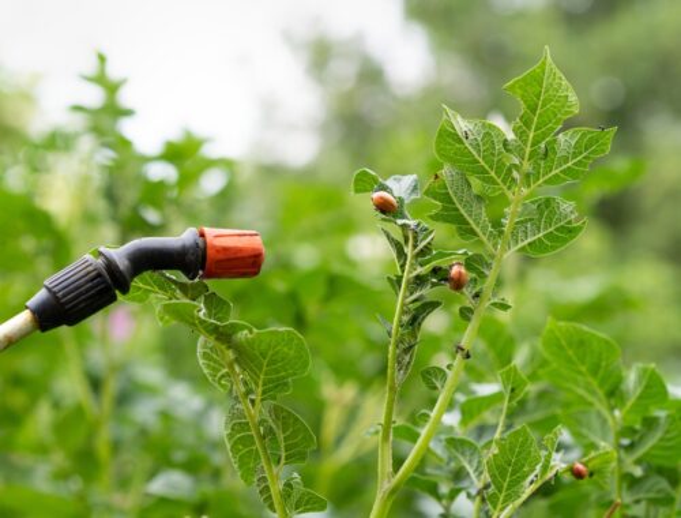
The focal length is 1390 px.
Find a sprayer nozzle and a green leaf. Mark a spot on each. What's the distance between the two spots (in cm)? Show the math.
Sprayer nozzle: at (232, 252), depth ≈ 56.1 cm
Green leaf: at (541, 105), depth ≈ 58.2 cm
Difference across the image ≈ 14.2 cm
Depth difference = 58.2 − 56.1 = 2.1 cm
Straight-line distance = √(difference across the image² + depth difference²) = √(14.2² + 2.1²) = 14.4 cm
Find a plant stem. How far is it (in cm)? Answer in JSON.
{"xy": [392, 375], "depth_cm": 56.7}
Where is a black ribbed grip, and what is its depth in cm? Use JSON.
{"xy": [72, 295], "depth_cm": 54.3}
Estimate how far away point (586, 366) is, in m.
0.703
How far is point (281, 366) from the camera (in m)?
0.571
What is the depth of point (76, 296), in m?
0.544
